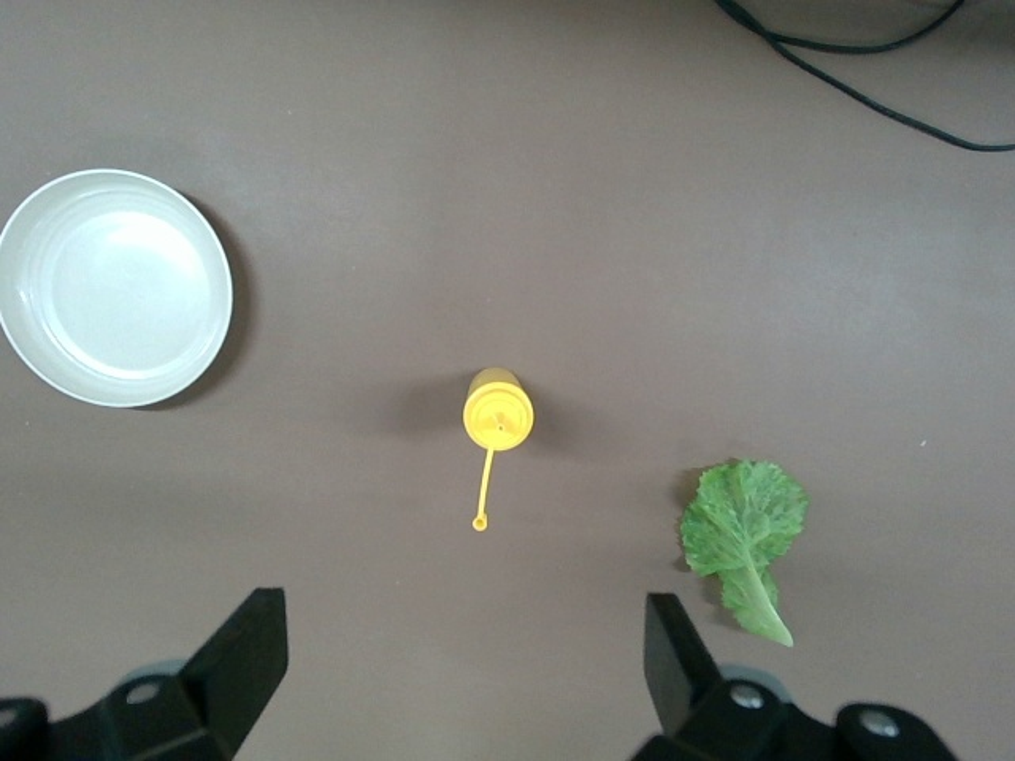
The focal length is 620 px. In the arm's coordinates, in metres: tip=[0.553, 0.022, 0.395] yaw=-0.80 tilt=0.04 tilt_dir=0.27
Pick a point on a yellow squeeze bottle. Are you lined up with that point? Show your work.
Yellow squeeze bottle: at (498, 416)
Spot straight below the gripper: (484, 443)
Error right in the picture ≈ 0.010 m
Error up in the picture ≈ 0.019 m
Picture right, in the arm's axes = (cos(yaw), sin(yaw)) = (cos(-0.80), sin(-0.80)) = (0.697, -0.717)
Picture up, in the arm's axes = (-sin(yaw), cos(yaw)) = (0.717, 0.697)
Move = error right · picture right + error up · picture up = 0.010 · (0.697, -0.717) + 0.019 · (0.717, 0.697) = (0.021, 0.006) m
New position = tip + move = (0.553, 0.022) + (0.021, 0.006) = (0.574, 0.028) m
Length of the move = √(0.021² + 0.006²) = 0.022 m
Lined up (within 0.02 m)? 0.022 ≥ 0.02, so no
